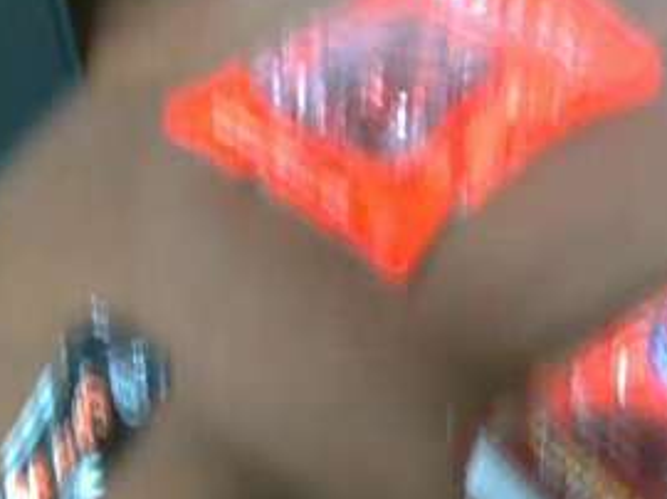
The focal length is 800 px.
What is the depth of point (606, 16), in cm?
31.7
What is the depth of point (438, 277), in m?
0.276
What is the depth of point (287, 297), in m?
0.273
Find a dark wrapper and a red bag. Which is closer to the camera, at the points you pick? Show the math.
Dark wrapper: pixel (97, 394), depth ≈ 23.1 cm
Red bag: pixel (406, 100), depth ≈ 27.7 cm
Compare the depths: 23.1 < 27.7
Closer to the camera: dark wrapper
